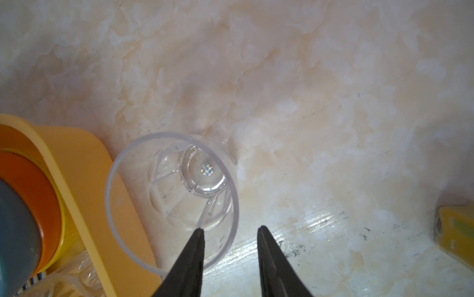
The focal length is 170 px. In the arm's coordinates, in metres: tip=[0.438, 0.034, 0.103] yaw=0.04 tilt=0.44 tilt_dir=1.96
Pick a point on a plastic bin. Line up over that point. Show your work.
Plastic bin: pixel (84, 159)
Where the gripper would land: (241, 185)
Offset right in the picture ≈ -0.139 m
Offset up in the picture ≈ 0.032 m
Picture right, in the arm's axes = (cos(yaw), sin(yaw)) = (cos(0.04), sin(0.04)) = (0.999, 0.040)
Picture up, in the arm's axes = (-sin(yaw), cos(yaw)) = (-0.040, 0.999)
Move = offset right × picture right + offset up × picture up = -0.139 × (0.999, 0.040) + 0.032 × (-0.040, 0.999) = (-0.140, 0.026) m
Target = tip + move = (0.438, 0.034) + (-0.140, 0.026) = (0.298, 0.060) m
Distance to move = √((-0.140)² + 0.026²) = 0.142 m
Lined up already (within 0.02 m)? 0.142 ≥ 0.02, so no
